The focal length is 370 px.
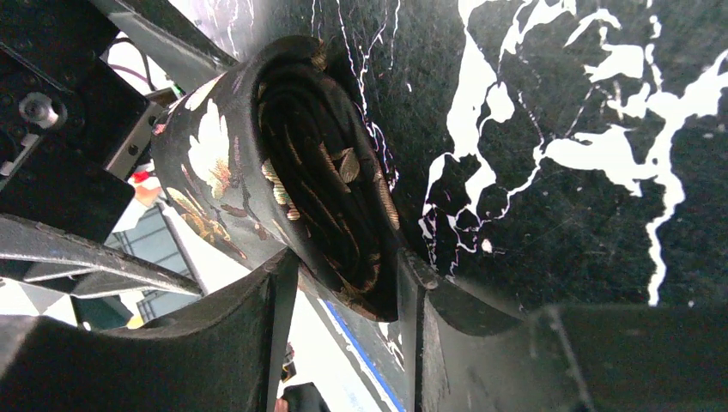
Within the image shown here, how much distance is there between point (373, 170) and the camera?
137 mm

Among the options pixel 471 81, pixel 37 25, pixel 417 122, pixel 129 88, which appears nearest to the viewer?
pixel 471 81

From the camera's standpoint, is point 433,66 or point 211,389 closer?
point 211,389

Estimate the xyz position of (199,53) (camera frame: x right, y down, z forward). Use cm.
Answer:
(-7.5, -7.1, 16.7)

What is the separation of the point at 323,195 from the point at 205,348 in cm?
7.8

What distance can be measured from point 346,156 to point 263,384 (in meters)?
0.078

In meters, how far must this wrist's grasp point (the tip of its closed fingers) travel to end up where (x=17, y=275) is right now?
0.142

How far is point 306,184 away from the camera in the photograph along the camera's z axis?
0.128 metres

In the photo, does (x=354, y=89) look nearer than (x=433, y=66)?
No

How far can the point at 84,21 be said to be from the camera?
167mm

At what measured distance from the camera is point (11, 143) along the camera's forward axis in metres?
0.159

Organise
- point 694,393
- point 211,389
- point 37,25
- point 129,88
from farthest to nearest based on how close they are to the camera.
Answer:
1. point 129,88
2. point 37,25
3. point 211,389
4. point 694,393

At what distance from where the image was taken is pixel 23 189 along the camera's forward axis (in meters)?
0.159

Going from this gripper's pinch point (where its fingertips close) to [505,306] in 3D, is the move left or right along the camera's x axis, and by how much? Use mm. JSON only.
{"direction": "right", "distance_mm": 51}

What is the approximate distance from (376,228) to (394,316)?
0.117 ft

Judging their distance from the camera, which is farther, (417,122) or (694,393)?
(417,122)

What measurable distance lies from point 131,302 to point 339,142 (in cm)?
258.0

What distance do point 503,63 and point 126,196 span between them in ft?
0.654

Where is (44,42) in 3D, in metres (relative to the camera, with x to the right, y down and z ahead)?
(-0.136, -0.071, 0.156)

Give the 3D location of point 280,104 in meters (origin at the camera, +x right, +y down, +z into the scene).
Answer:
(-0.028, -0.035, 0.122)

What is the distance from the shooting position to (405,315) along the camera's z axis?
11.3 cm

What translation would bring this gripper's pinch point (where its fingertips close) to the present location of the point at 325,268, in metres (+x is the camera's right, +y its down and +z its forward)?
(-0.005, 0.001, -0.030)

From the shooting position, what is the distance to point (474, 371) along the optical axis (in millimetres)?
53

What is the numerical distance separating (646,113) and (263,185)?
0.291 feet

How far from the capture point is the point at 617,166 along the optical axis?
0.068 metres

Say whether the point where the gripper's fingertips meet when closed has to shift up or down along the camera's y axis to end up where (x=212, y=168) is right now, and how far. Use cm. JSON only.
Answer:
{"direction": "up", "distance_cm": 3.1}

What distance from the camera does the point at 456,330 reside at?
0.205 feet
